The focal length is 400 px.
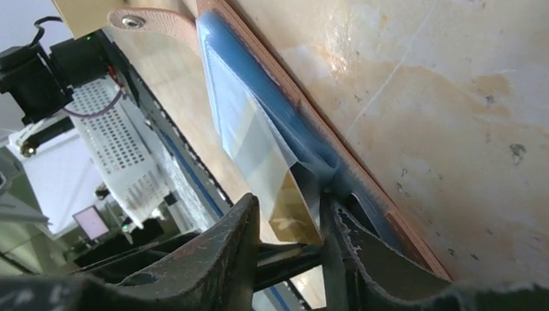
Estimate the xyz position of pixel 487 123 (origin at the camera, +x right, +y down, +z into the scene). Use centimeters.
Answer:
(3.9, -0.6, 7.0)

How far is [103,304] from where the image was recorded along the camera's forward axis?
4.0 cm

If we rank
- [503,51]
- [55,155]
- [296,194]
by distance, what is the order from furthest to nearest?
[55,155]
[296,194]
[503,51]

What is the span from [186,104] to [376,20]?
23.9cm

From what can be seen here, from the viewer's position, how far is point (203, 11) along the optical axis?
143 millimetres

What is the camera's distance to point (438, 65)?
2.86 inches

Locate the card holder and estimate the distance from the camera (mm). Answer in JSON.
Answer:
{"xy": [253, 43], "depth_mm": 129}

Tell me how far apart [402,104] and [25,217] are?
1.24 m

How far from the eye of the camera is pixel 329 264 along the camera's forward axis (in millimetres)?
125

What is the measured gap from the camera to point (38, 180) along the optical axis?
4.40m

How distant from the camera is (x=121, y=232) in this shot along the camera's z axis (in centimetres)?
368.3

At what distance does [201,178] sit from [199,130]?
138mm

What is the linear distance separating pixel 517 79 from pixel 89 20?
11.43 inches

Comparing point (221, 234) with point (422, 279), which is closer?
point (422, 279)

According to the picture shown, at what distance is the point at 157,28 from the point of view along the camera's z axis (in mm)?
199

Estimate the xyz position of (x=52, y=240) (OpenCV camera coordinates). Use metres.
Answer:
(-2.471, 0.941, 4.625)

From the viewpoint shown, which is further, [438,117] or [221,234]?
[221,234]

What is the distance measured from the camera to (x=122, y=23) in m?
0.20
